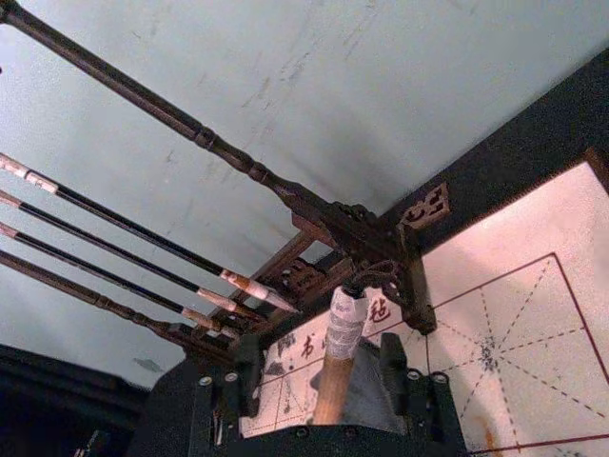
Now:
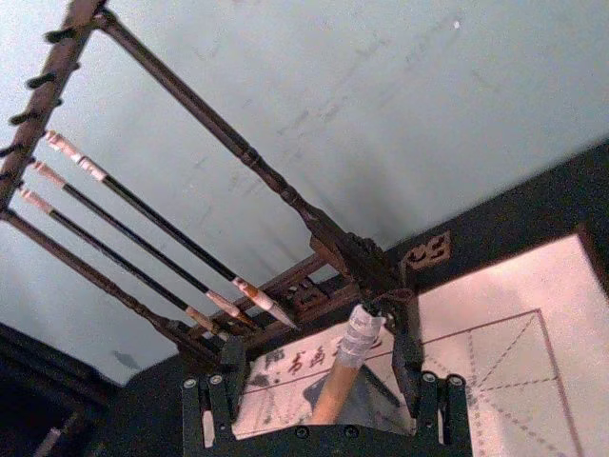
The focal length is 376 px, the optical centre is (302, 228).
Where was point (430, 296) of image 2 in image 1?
[434, 256]
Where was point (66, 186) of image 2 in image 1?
[21, 205]
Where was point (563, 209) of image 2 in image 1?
[568, 135]
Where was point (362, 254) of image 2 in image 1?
[351, 224]
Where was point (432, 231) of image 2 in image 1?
[428, 185]
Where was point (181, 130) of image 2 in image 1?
[140, 124]
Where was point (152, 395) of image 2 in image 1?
[177, 395]
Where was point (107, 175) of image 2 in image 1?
[59, 187]
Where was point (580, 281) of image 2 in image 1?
[598, 213]
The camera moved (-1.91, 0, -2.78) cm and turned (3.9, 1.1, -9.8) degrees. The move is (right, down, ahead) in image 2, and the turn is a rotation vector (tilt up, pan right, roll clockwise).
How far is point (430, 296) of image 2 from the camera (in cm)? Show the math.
Same point in image 1: (434, 256)
Lens distortion: small
With the camera's turn undone = (434, 256) rotated by (-3.9, -1.1, 9.8) degrees = (418, 303)
Shift in x = 418 − 430 = -12 px
Pixels from centre = 418 − 302 = 116 px
Depth = (focal length × move right − pixels from centre × move ahead) / shift = (376 × (-1.91) − 116 × (-2.78)) / (-12) = (-718.16 − (-322.48)) / (-12) = -395.68 / (-12) = 33.0 cm
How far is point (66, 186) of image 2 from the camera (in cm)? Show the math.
Same point in image 1: (21, 205)
Lens distortion: small
With the camera's turn undone = (21, 205) rotated by (-3.9, -1.1, 9.8) degrees = (17, 182)
Shift in x = 17 − 66 = -49 px
Pixels from centre = 17 − 302 = -285 px
Depth = (focal length × move right − pixels from centre × move ahead) / shift = (376 × (-1.91) − (-285) × (-2.78)) / (-49) = (-718.16 − 792.3) / (-49) = -1510.46 / (-49) = 30.8 cm
